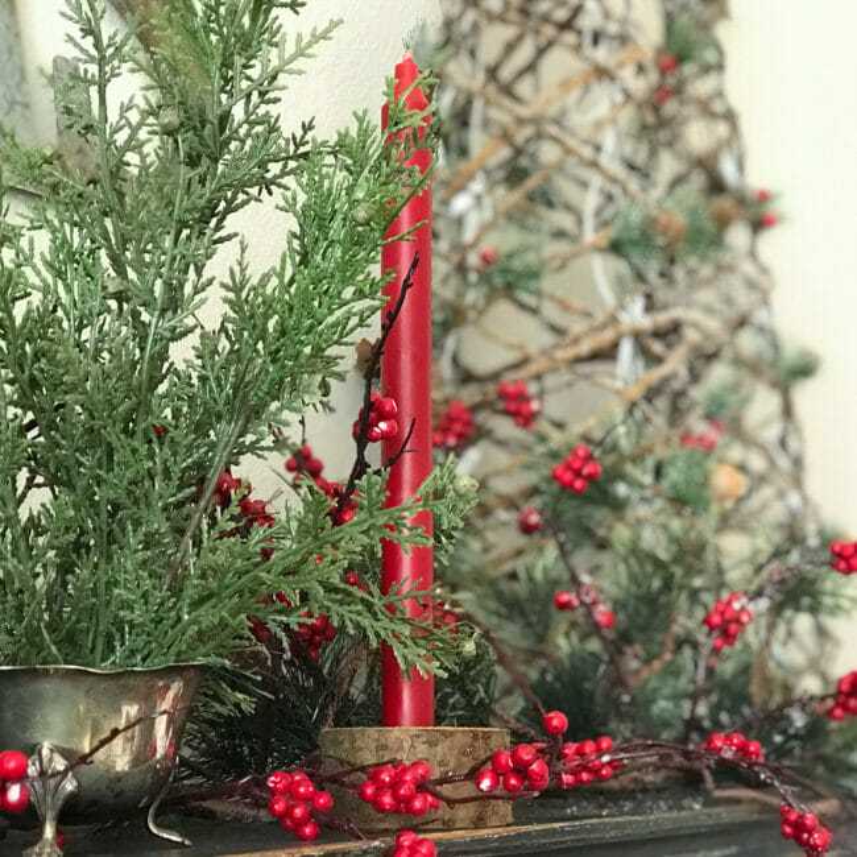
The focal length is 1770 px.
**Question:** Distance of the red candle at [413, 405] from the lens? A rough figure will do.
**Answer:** ~75 centimeters.

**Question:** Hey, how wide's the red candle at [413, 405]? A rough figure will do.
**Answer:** ~2 centimeters.

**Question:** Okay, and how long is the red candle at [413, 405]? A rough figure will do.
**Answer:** ~29 centimeters.

